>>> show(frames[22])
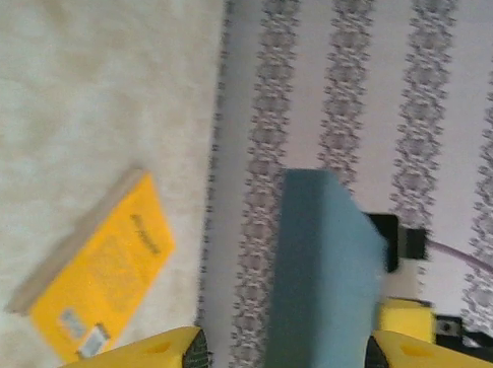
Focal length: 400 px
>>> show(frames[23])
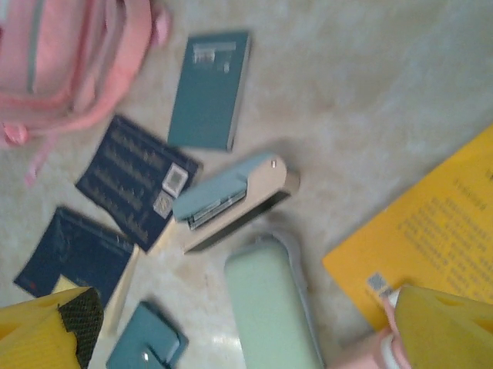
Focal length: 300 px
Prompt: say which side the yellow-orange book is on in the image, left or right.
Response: right

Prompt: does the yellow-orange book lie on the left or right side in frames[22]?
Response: left

